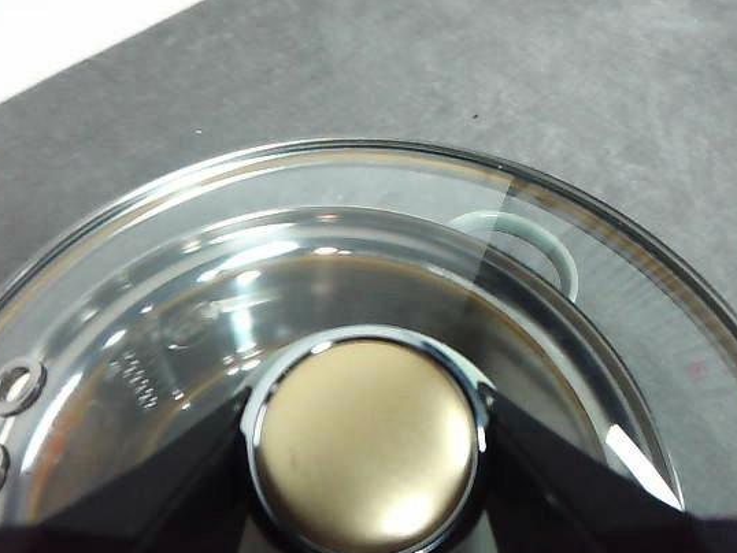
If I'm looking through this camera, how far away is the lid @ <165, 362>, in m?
About 0.181 m
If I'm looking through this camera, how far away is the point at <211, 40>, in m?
About 0.569 m
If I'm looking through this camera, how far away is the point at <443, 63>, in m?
About 0.564 m
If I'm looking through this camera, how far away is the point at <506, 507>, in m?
About 0.104 m
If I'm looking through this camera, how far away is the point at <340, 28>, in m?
About 0.588 m
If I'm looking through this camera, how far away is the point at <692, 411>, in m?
About 0.381 m
